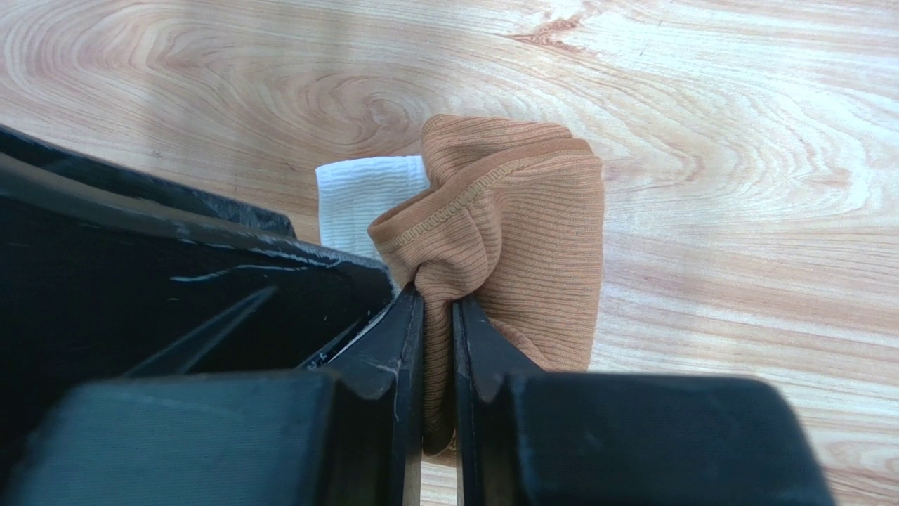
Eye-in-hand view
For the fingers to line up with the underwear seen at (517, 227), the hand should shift 2.1 cm right.
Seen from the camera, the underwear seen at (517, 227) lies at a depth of 12.4 cm.
